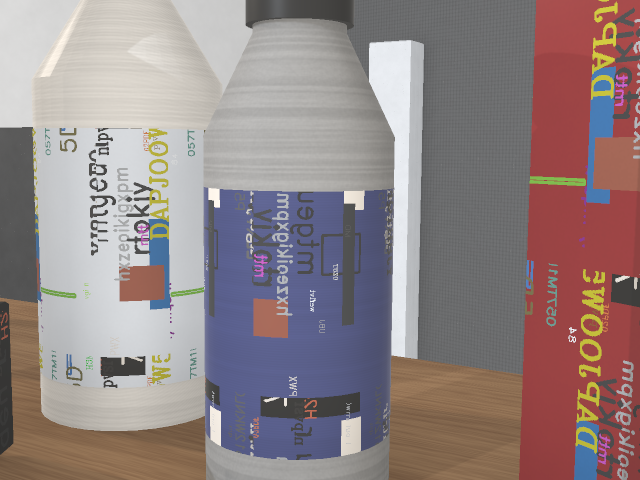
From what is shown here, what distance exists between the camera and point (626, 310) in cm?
19.4

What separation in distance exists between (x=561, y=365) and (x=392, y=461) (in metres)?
0.07

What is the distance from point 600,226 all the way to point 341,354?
7.2cm

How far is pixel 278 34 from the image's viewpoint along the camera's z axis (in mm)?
213

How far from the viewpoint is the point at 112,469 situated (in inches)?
9.56

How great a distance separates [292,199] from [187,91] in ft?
0.29

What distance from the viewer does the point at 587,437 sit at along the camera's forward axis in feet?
0.68

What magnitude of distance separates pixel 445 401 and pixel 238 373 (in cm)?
12.2

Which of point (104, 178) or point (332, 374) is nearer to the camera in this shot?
point (332, 374)

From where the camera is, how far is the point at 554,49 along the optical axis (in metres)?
0.21

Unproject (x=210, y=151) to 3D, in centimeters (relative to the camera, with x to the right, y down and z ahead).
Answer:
(-2.9, -2.3, 21.7)

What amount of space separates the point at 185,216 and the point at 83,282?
4.0 cm

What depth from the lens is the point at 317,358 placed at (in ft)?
0.69

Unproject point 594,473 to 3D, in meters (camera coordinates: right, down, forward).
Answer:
(0.069, 0.059, 0.205)

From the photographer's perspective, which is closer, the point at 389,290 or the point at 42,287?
the point at 389,290

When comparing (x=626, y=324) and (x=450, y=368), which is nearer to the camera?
(x=626, y=324)

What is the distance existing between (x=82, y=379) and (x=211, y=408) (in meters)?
0.07

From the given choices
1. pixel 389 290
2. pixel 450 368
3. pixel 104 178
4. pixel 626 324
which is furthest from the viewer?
pixel 450 368

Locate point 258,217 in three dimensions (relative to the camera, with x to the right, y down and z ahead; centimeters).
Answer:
(-1.6, -0.6, 20.7)

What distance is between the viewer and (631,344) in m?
0.19

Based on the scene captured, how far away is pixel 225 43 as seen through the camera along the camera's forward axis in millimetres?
3002

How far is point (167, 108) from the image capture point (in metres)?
0.27

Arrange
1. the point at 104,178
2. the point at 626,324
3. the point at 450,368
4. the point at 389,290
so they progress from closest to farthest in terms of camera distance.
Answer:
the point at 626,324, the point at 389,290, the point at 104,178, the point at 450,368
